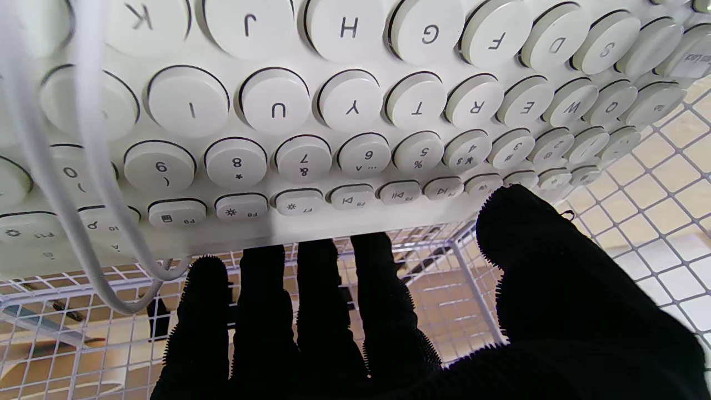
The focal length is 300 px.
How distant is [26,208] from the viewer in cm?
7.1

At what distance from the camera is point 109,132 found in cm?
6.0

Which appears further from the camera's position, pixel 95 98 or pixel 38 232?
pixel 38 232

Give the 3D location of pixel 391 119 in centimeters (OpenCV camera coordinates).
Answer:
(1.1, -2.0, 7.5)

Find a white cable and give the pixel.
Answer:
[103,168]

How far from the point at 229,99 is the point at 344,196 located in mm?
43

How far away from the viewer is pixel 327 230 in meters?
0.107

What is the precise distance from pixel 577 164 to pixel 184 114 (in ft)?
0.423

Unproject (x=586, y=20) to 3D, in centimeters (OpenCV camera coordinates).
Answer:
(5.9, -4.5, 7.4)

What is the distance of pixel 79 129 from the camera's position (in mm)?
58

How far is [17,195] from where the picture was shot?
0.222 ft

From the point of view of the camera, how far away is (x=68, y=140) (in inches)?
2.35

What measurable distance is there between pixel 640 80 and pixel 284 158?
107 millimetres

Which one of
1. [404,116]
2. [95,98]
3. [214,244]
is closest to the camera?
[95,98]

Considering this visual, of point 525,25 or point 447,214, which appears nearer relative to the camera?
point 525,25

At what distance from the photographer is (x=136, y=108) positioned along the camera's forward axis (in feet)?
0.190

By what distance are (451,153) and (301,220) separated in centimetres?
5.1

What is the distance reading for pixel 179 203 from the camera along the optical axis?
0.260ft
